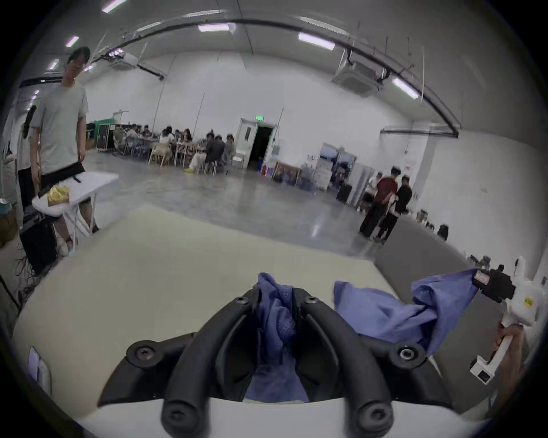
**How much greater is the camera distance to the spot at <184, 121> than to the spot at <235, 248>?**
approx. 4.62m

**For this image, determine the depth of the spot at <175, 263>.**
approx. 0.67m

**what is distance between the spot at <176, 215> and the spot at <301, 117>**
approx. 6.46m

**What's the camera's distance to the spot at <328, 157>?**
approx. 6.62m

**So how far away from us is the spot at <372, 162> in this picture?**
approx. 6.32m

